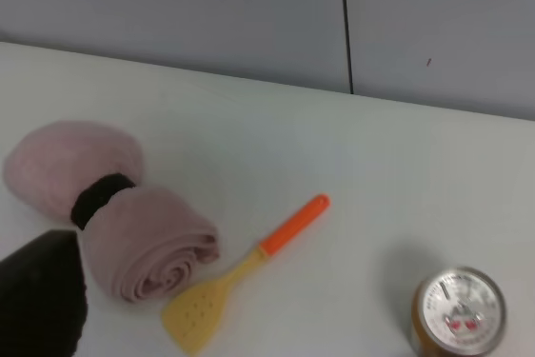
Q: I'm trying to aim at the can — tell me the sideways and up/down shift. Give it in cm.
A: Right: 10.9 cm and down: 19.7 cm
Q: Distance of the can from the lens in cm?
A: ~40.0 cm
